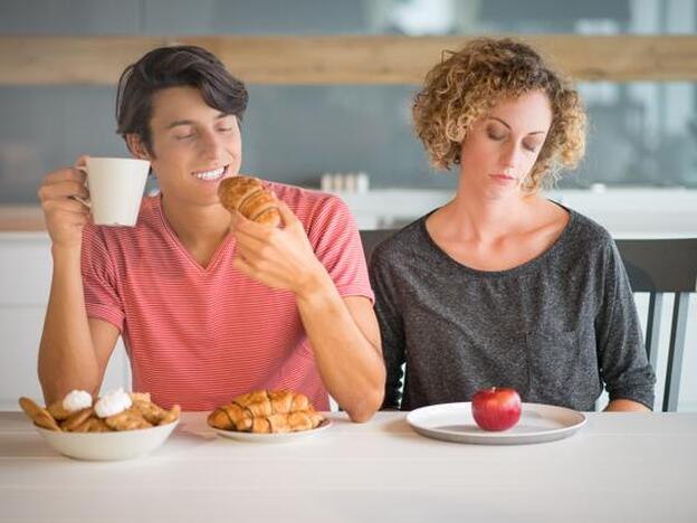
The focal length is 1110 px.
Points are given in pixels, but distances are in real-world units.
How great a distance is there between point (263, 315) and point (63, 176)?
38cm

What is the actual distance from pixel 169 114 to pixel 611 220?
7.53 ft

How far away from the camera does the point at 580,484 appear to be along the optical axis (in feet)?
3.72

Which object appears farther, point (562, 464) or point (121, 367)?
point (121, 367)

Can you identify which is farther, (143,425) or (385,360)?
(385,360)

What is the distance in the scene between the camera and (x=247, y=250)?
1.39m

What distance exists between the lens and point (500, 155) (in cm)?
189

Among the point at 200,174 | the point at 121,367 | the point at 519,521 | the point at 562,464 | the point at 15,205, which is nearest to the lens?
the point at 519,521

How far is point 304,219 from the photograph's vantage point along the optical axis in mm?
1684

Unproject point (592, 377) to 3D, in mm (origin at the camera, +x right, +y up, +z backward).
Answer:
(412, -195, -1880)

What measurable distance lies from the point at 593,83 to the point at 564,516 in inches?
129

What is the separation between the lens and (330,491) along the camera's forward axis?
43.6 inches

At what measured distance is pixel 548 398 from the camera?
1860 mm

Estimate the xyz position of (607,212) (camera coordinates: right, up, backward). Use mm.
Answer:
(865, 162, -3723)

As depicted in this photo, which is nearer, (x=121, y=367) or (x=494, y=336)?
(x=494, y=336)

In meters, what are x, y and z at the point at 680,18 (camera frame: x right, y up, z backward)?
(1.21, 0.89, -4.07)

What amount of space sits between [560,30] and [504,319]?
95.2 inches

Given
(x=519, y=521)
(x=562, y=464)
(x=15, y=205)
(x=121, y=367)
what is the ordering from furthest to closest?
(x=15, y=205) → (x=121, y=367) → (x=562, y=464) → (x=519, y=521)

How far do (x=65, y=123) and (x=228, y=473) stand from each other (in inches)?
125

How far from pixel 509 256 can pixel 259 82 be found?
2.28 metres

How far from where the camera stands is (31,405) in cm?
129

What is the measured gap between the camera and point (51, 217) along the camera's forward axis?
4.91 feet

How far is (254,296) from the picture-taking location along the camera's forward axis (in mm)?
1671
